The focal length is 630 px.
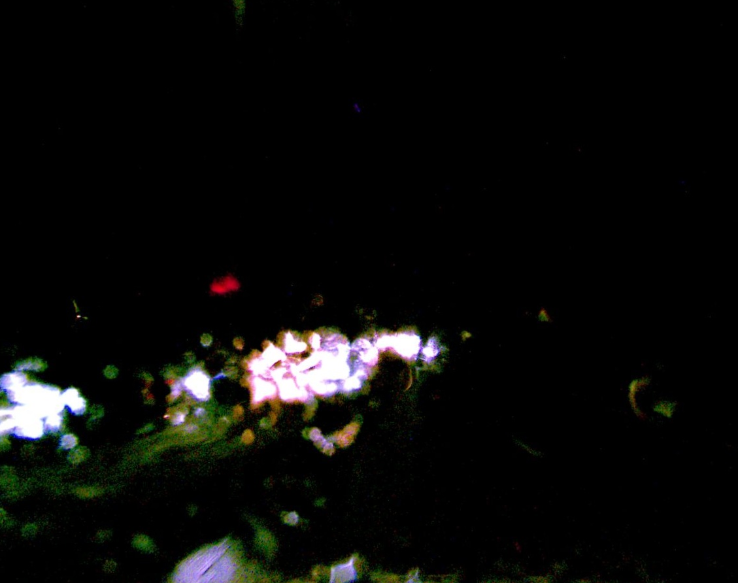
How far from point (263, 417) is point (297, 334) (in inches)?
115

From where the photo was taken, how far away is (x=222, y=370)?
54.8ft

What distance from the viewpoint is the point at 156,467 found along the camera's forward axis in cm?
750

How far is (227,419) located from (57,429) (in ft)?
11.5

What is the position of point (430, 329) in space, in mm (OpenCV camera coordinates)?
(6544, 4008, 66945)

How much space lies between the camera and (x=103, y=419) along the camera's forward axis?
1076cm

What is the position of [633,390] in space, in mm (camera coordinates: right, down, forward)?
(6951, 2572, 15978)

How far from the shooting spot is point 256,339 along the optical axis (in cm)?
1057

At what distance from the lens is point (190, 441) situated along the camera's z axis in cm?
985

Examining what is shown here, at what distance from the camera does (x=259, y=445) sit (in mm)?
9135

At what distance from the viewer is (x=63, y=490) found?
6301 millimetres

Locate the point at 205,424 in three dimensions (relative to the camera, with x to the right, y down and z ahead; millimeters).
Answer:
(-2989, 2431, 11895)

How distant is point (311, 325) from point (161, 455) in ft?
10.7

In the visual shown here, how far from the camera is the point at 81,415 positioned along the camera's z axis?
1006 centimetres

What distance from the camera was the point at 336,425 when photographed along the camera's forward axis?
39.5 ft
